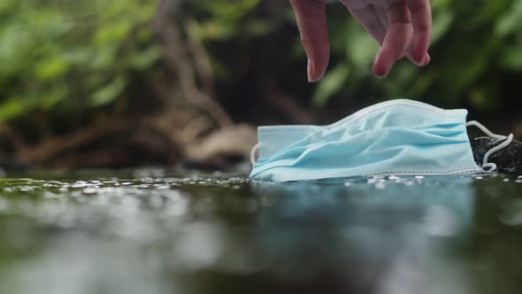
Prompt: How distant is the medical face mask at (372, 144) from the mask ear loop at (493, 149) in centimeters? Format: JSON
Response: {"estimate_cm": 9.3}

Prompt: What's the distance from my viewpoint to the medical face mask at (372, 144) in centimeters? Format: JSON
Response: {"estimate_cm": 59.8}

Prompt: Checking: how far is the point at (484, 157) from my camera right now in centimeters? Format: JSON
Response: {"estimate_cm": 60.2}

